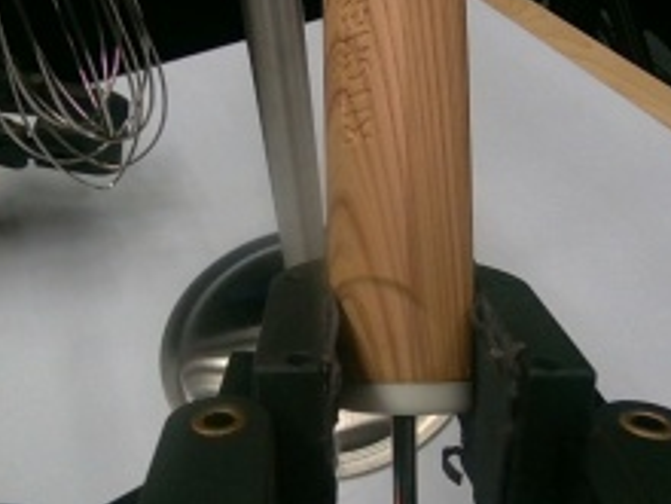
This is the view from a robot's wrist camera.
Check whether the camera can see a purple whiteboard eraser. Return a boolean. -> false
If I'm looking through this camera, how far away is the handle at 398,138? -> I'd say 9.7 centimetres.
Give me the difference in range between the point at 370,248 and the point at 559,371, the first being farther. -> 2.1 centimetres more distance.
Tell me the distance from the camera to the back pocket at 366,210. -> The camera can't see the back pocket from here.
